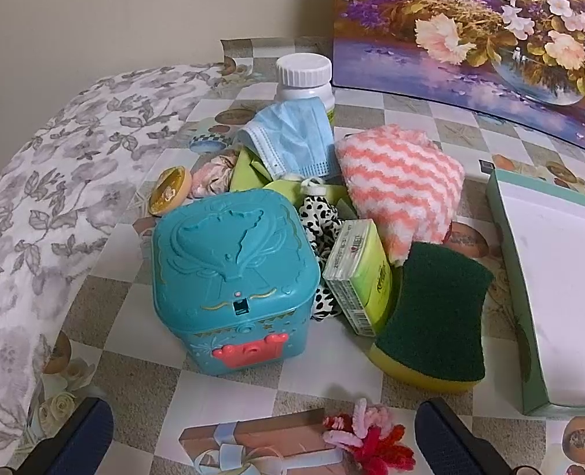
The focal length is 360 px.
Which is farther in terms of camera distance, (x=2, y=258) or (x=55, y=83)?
(x=55, y=83)

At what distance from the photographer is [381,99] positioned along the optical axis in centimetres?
45.8

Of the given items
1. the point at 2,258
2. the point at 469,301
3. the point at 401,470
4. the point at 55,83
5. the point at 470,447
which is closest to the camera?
the point at 470,447

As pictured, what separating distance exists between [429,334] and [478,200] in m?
0.19

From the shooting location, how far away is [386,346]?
7.78 inches

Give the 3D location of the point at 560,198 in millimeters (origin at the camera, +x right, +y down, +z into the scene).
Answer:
(294, -57, 308)

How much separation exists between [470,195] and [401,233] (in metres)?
0.16

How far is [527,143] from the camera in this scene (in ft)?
1.33

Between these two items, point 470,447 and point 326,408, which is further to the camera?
point 326,408

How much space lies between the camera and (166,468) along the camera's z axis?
17.1 centimetres

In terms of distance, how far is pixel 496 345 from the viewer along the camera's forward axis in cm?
22.3

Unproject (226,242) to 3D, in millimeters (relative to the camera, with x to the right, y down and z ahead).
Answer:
(-32, 2, 173)

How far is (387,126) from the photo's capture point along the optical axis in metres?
0.31

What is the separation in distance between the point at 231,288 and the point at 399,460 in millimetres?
129

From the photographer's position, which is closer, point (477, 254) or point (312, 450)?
point (312, 450)

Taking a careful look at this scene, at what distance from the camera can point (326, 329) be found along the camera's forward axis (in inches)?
9.28

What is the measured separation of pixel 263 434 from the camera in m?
0.19

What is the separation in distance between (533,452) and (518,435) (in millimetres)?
19

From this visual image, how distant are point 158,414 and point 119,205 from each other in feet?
0.72

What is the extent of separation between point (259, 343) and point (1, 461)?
22.7cm

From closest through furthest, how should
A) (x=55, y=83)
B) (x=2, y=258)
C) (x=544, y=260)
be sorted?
(x=544, y=260), (x=2, y=258), (x=55, y=83)

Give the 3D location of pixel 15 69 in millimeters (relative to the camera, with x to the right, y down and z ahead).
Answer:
(-655, -458, 608)

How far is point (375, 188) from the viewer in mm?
249
